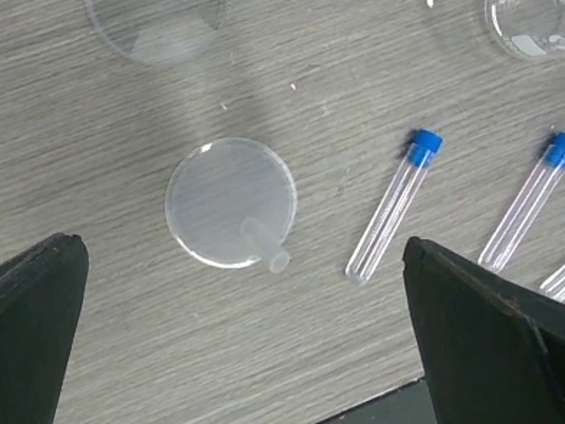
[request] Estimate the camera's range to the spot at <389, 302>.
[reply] Close to 30.2 centimeters.
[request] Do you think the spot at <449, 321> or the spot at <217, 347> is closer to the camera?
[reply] Should be the spot at <449, 321>.
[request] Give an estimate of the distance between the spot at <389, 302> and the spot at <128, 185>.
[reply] About 14.8 centimeters apart.
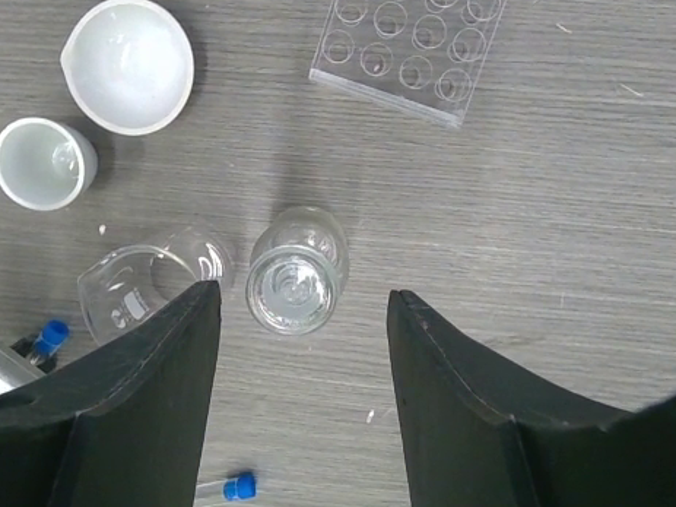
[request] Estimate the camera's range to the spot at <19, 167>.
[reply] Close to 27.7 centimeters.
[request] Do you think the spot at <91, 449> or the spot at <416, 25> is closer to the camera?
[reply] Should be the spot at <91, 449>.
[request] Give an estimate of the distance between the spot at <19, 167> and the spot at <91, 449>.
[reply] About 25.7 centimeters apart.
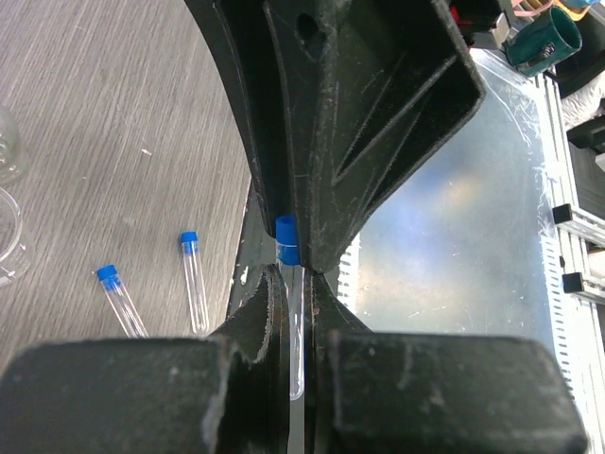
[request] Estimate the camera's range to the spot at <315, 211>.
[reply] Close to 11.5 centimeters.
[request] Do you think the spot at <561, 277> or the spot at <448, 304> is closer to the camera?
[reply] Should be the spot at <448, 304>.
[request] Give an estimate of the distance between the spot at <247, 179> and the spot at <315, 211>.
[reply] About 25.6 centimeters apart.
